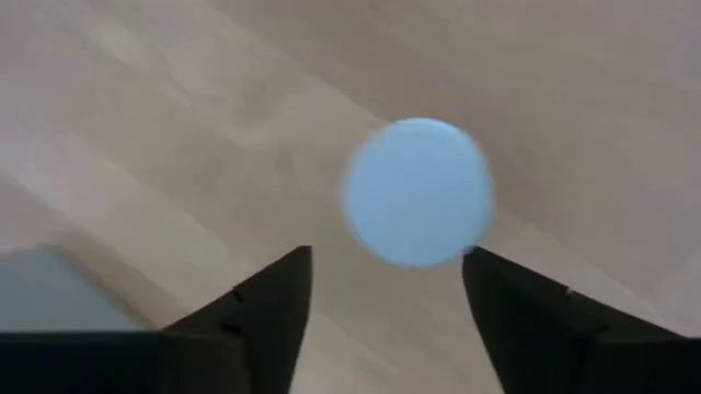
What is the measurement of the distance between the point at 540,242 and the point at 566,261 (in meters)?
0.013

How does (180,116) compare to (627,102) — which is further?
(180,116)

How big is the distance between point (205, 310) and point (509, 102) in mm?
134

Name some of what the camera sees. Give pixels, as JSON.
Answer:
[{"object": "white cap", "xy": [417, 192]}]

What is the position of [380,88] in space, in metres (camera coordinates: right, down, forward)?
(0.012, -0.047, 0.152)

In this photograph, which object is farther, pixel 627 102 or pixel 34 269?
pixel 34 269

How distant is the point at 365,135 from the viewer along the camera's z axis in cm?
15.6

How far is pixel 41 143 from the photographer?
0.192m

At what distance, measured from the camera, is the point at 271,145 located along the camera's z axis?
166 mm

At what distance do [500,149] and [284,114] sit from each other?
96 mm

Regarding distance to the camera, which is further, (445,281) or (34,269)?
(34,269)

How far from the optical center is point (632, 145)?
0.137 meters

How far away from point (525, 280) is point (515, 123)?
86 mm

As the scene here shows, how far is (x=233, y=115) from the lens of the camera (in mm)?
167

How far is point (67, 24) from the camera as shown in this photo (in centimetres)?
17.6

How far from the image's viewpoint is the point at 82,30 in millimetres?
175

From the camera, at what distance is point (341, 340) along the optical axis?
17.6cm

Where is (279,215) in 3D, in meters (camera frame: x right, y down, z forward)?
(-0.035, 0.008, 0.171)
